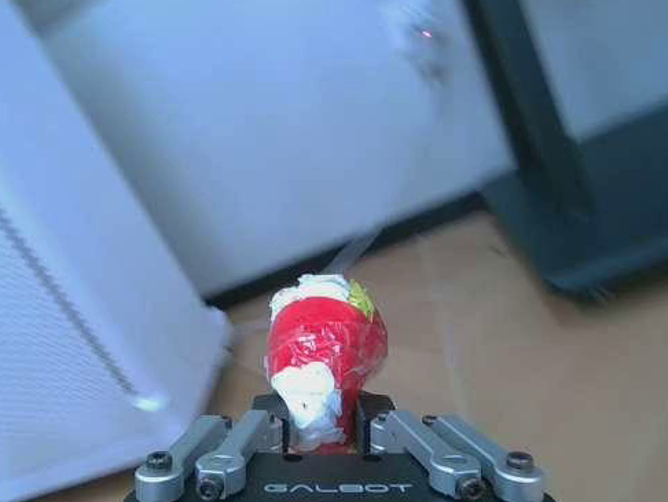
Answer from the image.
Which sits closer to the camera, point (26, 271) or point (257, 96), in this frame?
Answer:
point (26, 271)
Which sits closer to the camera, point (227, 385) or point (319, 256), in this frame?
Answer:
point (227, 385)
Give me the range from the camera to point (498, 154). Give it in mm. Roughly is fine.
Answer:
1074
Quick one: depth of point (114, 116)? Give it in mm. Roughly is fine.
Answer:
1074
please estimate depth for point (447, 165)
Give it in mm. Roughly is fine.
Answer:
1088
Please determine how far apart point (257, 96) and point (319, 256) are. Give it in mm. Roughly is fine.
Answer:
355
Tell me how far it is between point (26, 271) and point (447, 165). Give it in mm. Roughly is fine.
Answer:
776
